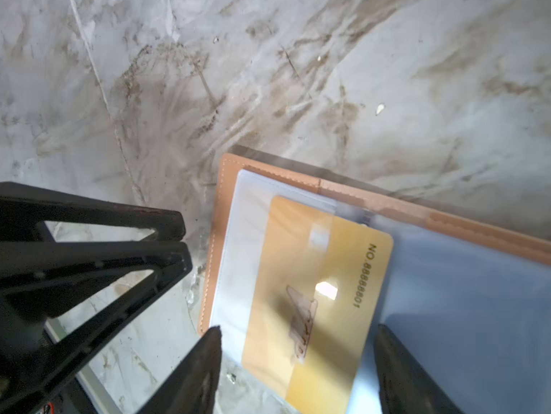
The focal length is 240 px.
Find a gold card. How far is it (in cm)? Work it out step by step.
Location: (316, 271)
Edges: (282, 396), (334, 216)
Span in the image = √((334 − 282)² + (396 − 216)²) = 187 px
True span ≈ 8.4 cm
Distance from the camera = focal length × true span / span in the image = 240 × 8.4 / 187 = 10.8 cm
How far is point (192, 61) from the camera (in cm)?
14.8
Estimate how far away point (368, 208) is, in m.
0.097
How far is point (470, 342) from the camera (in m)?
0.080
